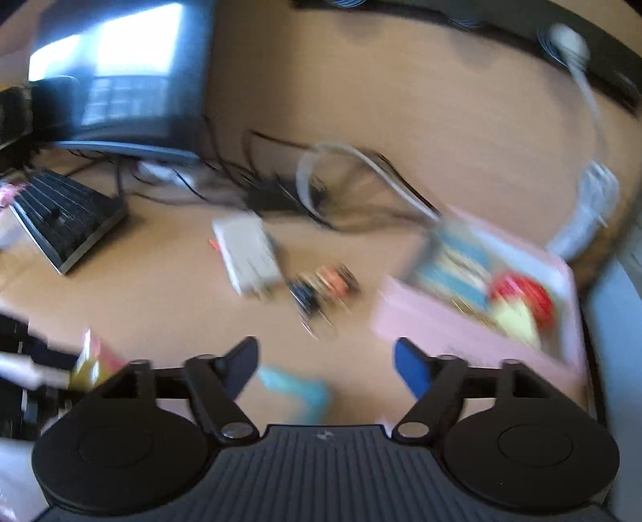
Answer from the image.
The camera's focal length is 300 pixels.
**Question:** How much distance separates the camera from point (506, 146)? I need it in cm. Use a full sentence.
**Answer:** In this image, the depth of point (506, 146) is roughly 31 cm.

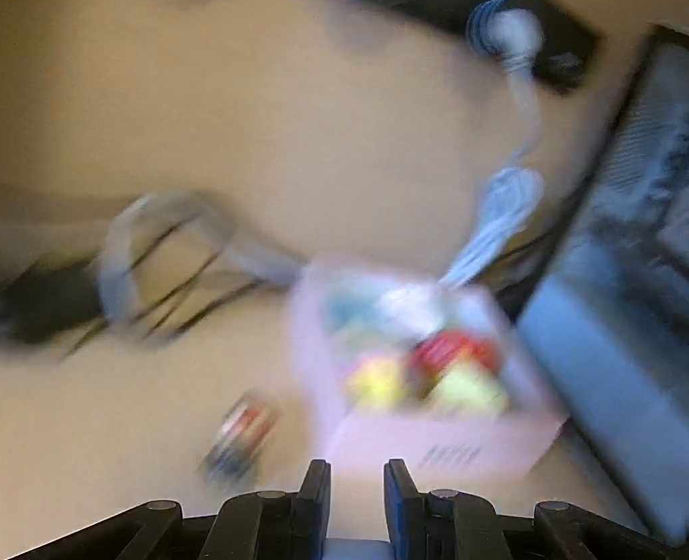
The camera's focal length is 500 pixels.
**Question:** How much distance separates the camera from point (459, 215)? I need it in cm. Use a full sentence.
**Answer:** In this image, the depth of point (459, 215) is roughly 54 cm.

